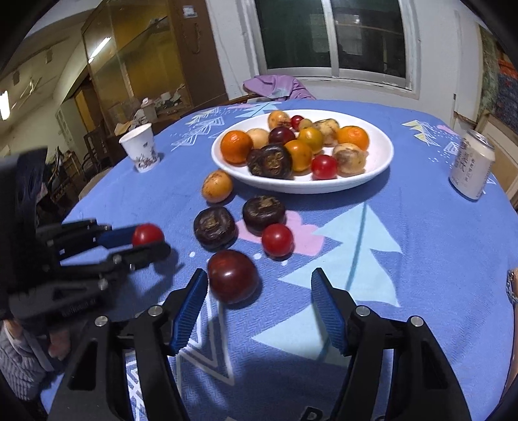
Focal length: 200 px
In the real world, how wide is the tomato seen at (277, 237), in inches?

1.0 inches

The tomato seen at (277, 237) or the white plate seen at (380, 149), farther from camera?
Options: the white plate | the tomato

the white plate

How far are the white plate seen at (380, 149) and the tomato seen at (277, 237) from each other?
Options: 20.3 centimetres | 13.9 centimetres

20.3 centimetres

